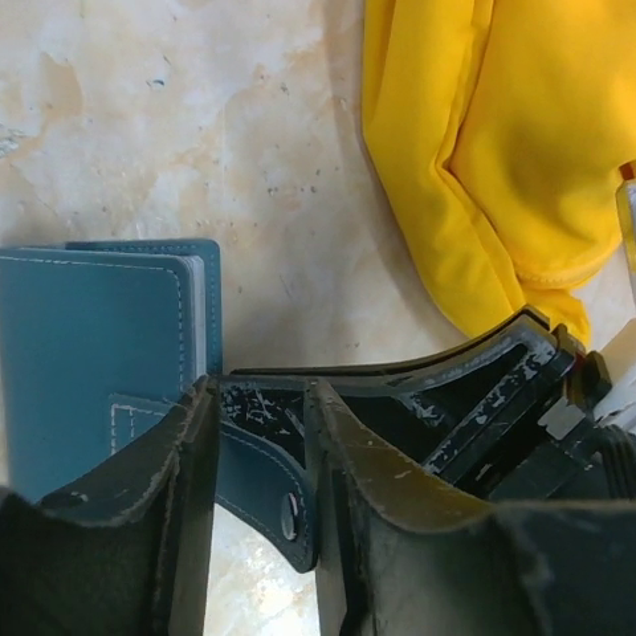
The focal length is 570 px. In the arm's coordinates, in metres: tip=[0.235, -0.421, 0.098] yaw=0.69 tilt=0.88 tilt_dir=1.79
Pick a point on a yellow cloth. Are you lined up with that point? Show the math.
Yellow cloth: at (530, 93)
Where the gripper would land if lowered vertically: (158, 347)
Gap right in the image ≈ 0.127 m
Gap up in the image ≈ 0.097 m
Image right, in the arm's axes = (cos(yaw), sin(yaw)) = (cos(0.69), sin(0.69)) = (0.771, 0.637)
Image up, in the arm's axes = (-sin(yaw), cos(yaw)) = (-0.637, 0.771)
Move = gap right × image right + gap up × image up = 0.127 × (0.771, 0.637) + 0.097 × (-0.637, 0.771) = (0.036, 0.156) m
Target = tip + move = (0.235, -0.421) + (0.036, 0.156) = (0.271, -0.265) m
Distance to move = √(0.036² + 0.156²) = 0.160 m
Lined up (within 0.02 m)? 0.160 ≥ 0.02, so no
